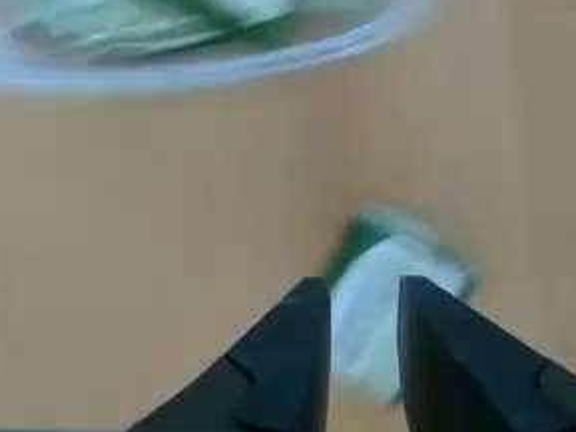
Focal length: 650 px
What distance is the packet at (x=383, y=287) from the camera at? 189mm
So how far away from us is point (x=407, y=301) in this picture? 96mm
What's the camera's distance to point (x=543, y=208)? 185mm
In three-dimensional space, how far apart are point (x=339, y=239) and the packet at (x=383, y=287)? 19mm
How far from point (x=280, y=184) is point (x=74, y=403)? 95mm
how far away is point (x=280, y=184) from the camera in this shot 190mm
